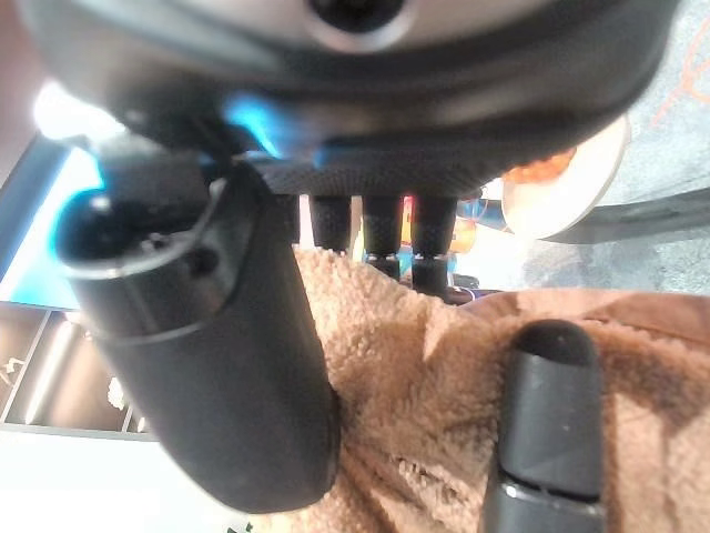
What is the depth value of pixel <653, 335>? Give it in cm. about 9.1 cm
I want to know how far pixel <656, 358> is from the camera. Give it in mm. about 80 mm
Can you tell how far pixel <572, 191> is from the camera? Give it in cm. about 33.4 cm
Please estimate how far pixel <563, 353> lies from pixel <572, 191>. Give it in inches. about 13.2 in
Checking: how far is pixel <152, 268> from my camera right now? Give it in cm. about 4.6 cm
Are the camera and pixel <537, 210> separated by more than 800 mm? nope
